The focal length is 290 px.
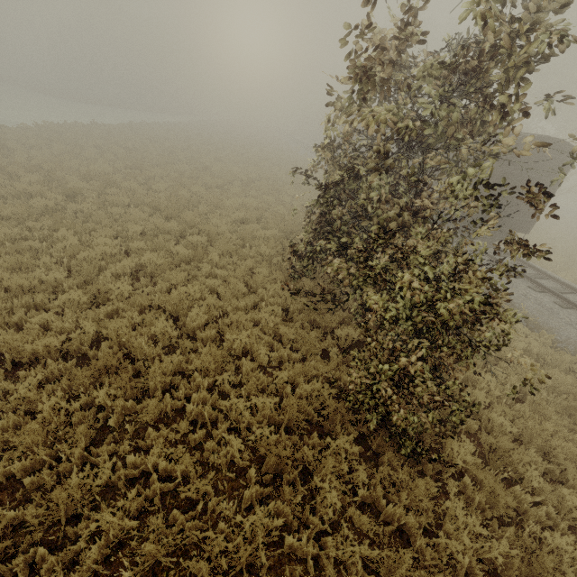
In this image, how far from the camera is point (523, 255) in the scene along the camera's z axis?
3.29 m

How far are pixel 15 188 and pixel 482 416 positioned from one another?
58.2ft

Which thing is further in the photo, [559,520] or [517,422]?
[517,422]

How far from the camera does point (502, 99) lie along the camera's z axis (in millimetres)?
3578

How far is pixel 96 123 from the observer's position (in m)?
28.5

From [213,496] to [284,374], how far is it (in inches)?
88.2

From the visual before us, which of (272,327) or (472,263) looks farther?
(272,327)

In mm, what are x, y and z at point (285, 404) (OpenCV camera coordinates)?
(-58, 2125, 5293)

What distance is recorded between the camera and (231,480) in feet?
14.5

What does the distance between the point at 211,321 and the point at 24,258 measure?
199 inches

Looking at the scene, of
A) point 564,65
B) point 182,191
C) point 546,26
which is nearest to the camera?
point 546,26

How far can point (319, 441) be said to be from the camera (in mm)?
4965

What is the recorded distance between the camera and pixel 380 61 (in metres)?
4.06

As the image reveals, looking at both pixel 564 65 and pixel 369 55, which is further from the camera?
pixel 564 65

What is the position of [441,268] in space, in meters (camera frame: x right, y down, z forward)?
(1.87, -0.25, 3.53)

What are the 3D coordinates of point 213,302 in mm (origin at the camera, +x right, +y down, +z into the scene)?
(-1880, 349, 7203)

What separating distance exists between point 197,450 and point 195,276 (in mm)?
5391

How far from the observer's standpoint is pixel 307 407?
5.39 metres

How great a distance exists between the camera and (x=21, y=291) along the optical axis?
6.65 meters

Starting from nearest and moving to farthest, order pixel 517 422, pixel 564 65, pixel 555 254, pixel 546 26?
pixel 546 26, pixel 517 422, pixel 555 254, pixel 564 65

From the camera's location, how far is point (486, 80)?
402 centimetres

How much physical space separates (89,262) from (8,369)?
349 cm
